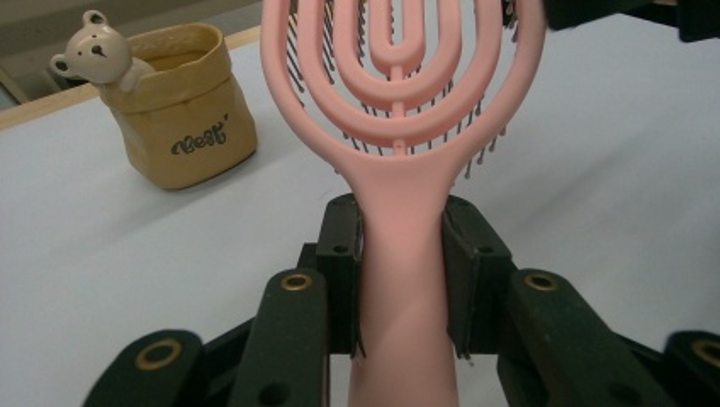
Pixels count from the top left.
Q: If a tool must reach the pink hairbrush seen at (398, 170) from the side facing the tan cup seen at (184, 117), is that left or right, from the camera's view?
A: left
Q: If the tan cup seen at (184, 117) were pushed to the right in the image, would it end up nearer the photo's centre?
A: yes
